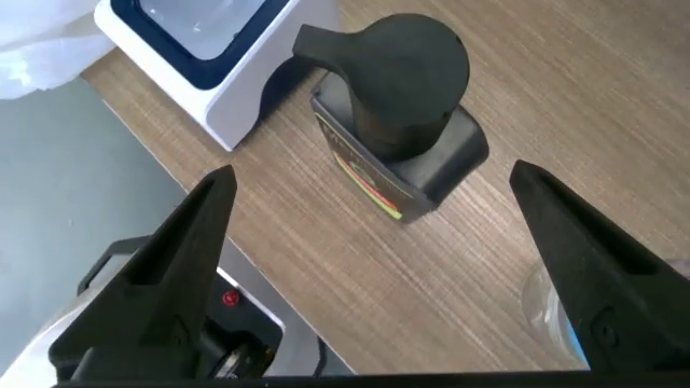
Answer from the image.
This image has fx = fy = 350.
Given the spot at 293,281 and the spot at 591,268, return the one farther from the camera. The spot at 293,281 is the more distant one.
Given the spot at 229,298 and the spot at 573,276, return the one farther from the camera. The spot at 229,298 is the more distant one.
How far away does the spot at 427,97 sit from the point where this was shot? The depth is 3.5 in.
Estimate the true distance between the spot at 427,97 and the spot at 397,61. Best guess: 0.5 in.
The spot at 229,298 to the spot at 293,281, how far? Close to 21.6 in.
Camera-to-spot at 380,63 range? Close to 3.6 in.
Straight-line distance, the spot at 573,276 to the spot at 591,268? Looks like 0.3 in.
